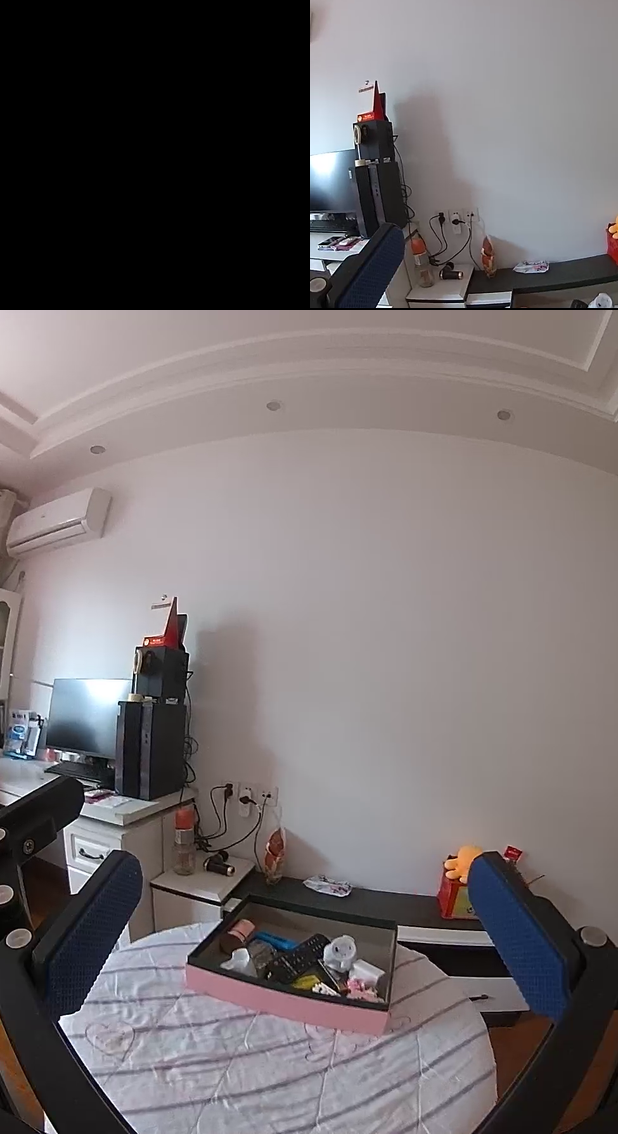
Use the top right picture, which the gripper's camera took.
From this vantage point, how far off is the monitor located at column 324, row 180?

Estimated at 61.9in.

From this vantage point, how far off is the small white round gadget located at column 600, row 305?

Estimated at 18.3in.

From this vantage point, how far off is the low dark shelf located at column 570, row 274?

Estimated at 51.1in.

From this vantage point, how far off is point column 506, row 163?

Estimated at 60.4in.

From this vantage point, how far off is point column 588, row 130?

Estimated at 57.2in.

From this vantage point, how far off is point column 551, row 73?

Estimated at 58.6in.

